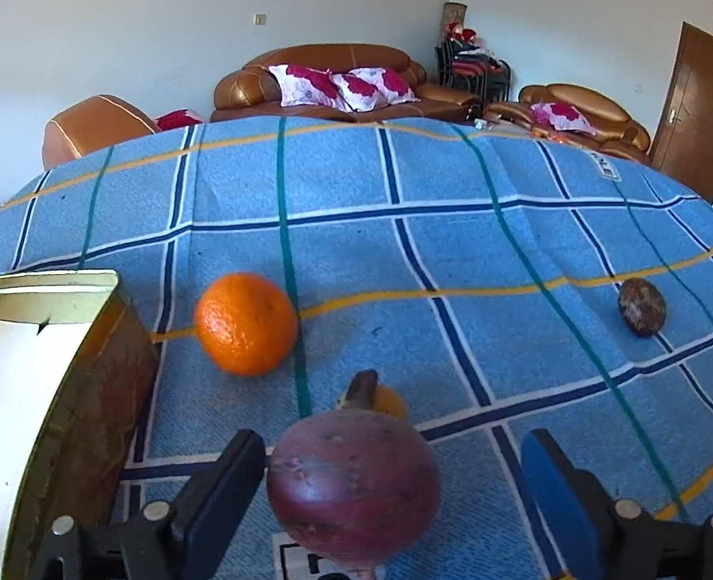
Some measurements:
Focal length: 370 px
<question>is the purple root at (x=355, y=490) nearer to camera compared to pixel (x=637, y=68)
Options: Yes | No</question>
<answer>Yes</answer>
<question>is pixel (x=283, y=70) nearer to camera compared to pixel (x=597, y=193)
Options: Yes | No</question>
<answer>No</answer>
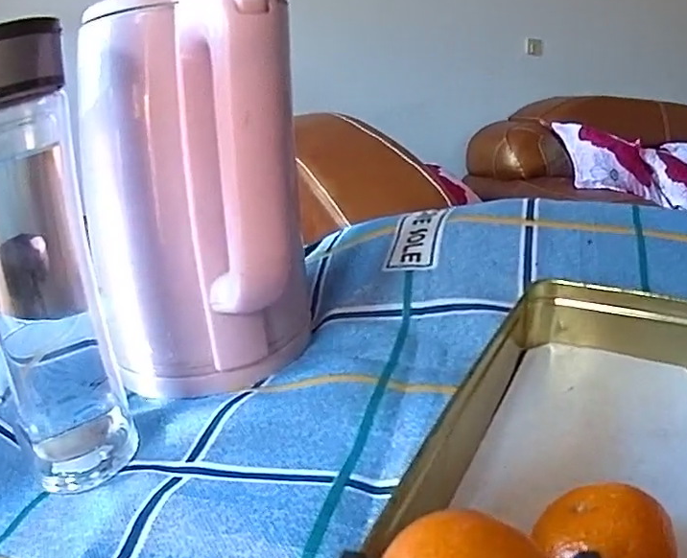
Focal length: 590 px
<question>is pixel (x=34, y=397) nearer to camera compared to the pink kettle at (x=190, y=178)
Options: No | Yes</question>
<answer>Yes</answer>
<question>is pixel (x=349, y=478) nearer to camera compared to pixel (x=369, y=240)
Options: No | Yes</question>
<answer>Yes</answer>
